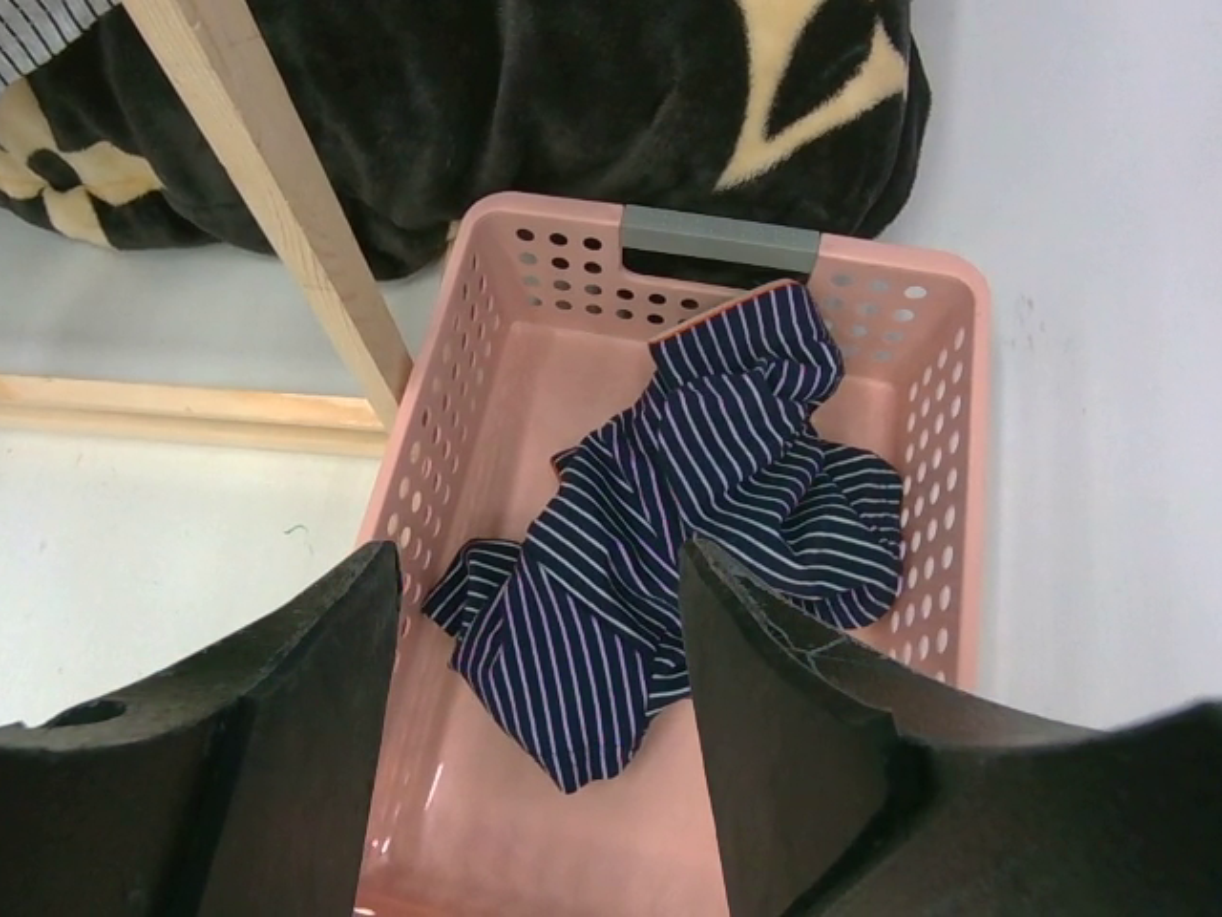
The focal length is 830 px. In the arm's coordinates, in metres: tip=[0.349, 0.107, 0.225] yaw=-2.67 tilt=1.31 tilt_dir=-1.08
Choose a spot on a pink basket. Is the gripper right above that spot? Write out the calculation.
Pink basket: pixel (489, 845)
Where the gripper would land: (574, 695)
Gap right in the picture ≈ -0.037 m
Gap up in the picture ≈ -0.052 m
Picture right, in the arm's axes = (cos(yaw), sin(yaw)) = (cos(-2.67), sin(-2.67)) = (-0.891, -0.454)
Picture up, in the arm's axes = (-sin(yaw), cos(yaw)) = (0.454, -0.891)
Move = gap right × picture right + gap up × picture up = -0.037 × (-0.891, -0.454) + (-0.052) × (0.454, -0.891) = (0.009, 0.063) m
Target = tip + move = (0.349, 0.107) + (0.009, 0.063) = (0.358, 0.170) m
Length of the move = √(0.009² + 0.063²) = 0.064 m
Lined up (within 0.02 m)? 0.064 ≥ 0.02, so no
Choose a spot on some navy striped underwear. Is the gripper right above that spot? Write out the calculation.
Navy striped underwear: pixel (707, 467)
Where the gripper would land: (574, 695)
Gap right in the picture ≈ 0.051 m
Gap up in the picture ≈ 0.076 m
Picture right, in the arm's axes = (cos(yaw), sin(yaw)) = (cos(-2.67), sin(-2.67)) = (-0.891, -0.454)
Picture up, in the arm's axes = (-sin(yaw), cos(yaw)) = (0.454, -0.891)
Move = gap right × picture right + gap up × picture up = 0.051 × (-0.891, -0.454) + 0.076 × (0.454, -0.891) = (-0.011, -0.091) m
Target = tip + move = (0.349, 0.107) + (-0.011, -0.091) = (0.338, 0.016) m
Length of the move = √((-0.011)² + (-0.091)²) = 0.092 m
Lined up (within 0.02 m)? 0.092 ≥ 0.02, so no
